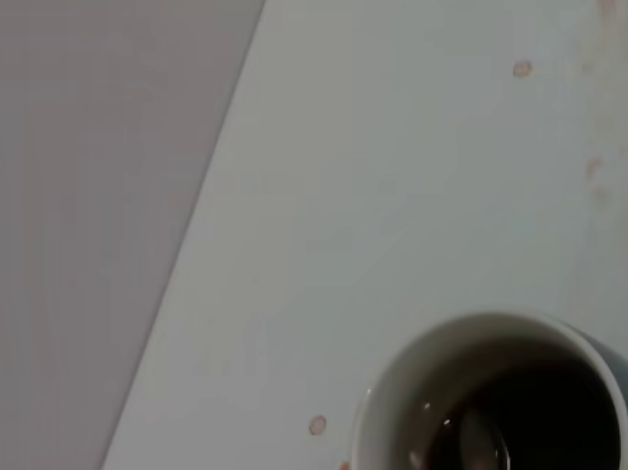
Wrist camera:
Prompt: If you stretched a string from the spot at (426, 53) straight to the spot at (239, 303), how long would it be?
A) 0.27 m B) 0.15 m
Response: B)

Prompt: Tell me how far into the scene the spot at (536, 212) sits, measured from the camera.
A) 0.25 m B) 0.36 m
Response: B)

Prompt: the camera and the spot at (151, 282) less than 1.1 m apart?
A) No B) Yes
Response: B)

